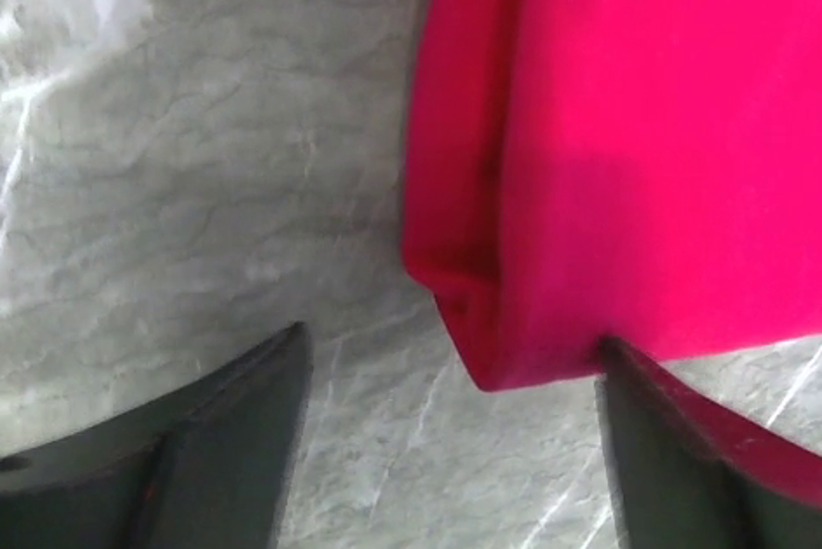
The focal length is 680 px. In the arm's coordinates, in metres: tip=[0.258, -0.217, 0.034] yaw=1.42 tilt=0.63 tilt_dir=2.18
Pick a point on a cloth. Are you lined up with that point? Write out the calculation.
Cloth: at (728, 88)
Spot straight below the gripper: (415, 302)
Error right in the picture ≈ 0.072 m
Error up in the picture ≈ 0.049 m
Picture right, in the arm's axes = (cos(yaw), sin(yaw)) = (cos(1.42), sin(1.42)) = (0.150, 0.989)
Picture up, in the arm's axes = (-sin(yaw), cos(yaw)) = (-0.989, 0.150)
Move = error right × picture right + error up × picture up = 0.072 × (0.150, 0.989) + 0.049 × (-0.989, 0.150) = (-0.038, 0.079) m
New position = tip + move = (0.258, -0.217) + (-0.038, 0.079) = (0.220, -0.138) m
Length of the move = √((-0.038)² + 0.079²) = 0.088 m
Lined up (within 0.02 m)? 0.088 ≥ 0.02, so no
